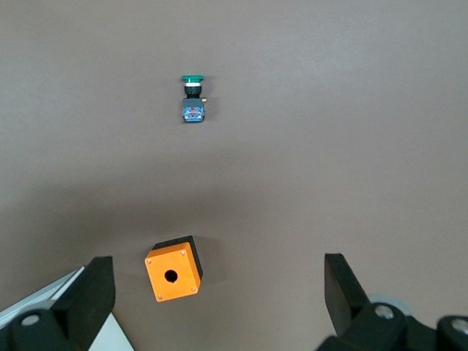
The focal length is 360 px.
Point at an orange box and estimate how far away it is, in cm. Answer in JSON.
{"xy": [172, 262], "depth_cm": 58.6}
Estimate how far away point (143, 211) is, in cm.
64.4
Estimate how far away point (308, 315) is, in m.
0.65
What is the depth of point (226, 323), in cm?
65.8
